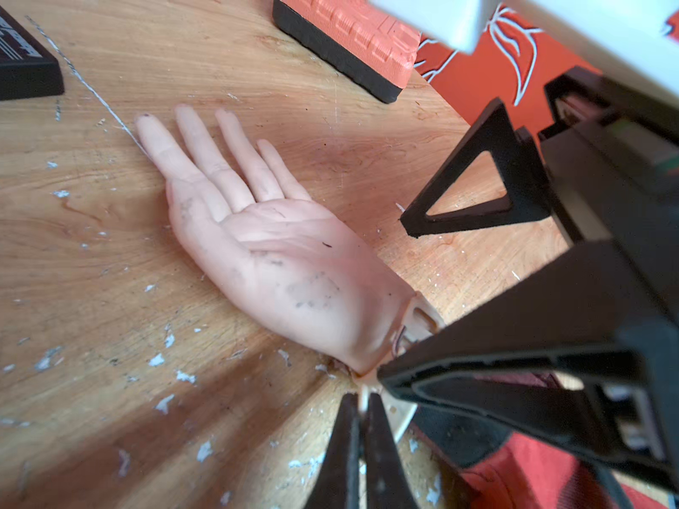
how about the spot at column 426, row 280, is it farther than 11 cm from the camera Yes
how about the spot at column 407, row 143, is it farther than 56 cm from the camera No
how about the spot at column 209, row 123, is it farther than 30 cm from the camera No
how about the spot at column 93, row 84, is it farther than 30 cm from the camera No
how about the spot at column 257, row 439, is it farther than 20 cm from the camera No
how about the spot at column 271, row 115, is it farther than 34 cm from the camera No
